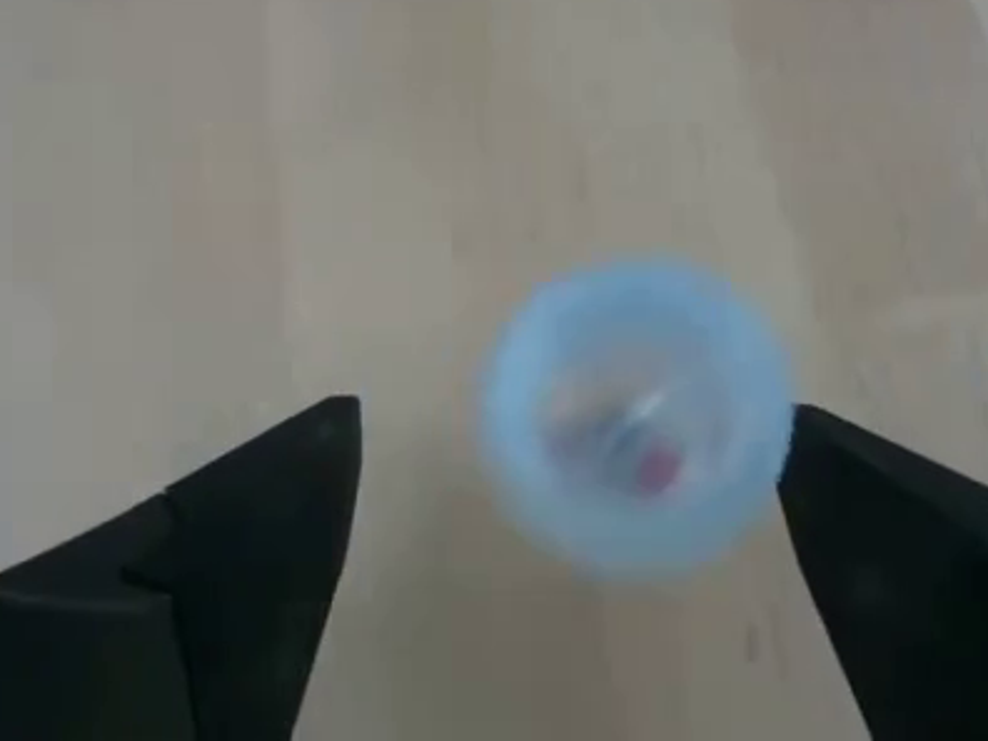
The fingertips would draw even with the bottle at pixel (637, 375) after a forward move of 1.2 inches.
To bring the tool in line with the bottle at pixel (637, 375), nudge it right.
